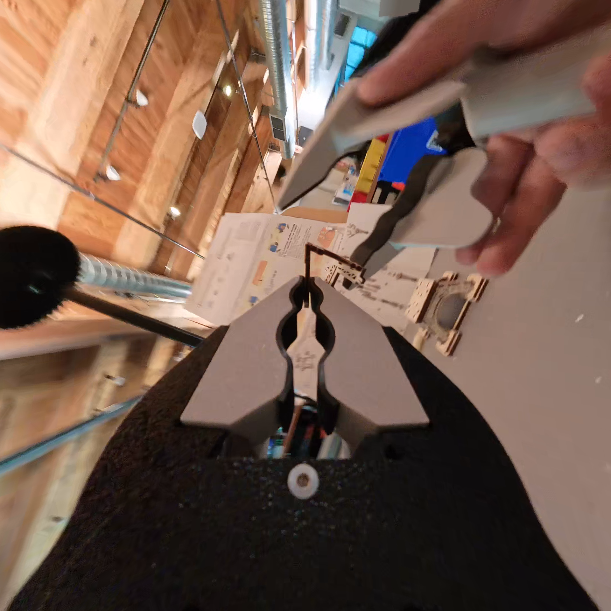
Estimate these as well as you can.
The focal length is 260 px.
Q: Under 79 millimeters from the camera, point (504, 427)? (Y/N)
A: N.
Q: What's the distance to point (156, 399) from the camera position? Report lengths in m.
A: 0.070 meters.
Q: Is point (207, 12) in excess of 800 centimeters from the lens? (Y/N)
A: N.
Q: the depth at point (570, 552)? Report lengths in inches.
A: 4.4 inches.
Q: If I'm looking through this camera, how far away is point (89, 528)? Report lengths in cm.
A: 4.6 centimeters.
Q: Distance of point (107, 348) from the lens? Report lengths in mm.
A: 3717 millimeters.
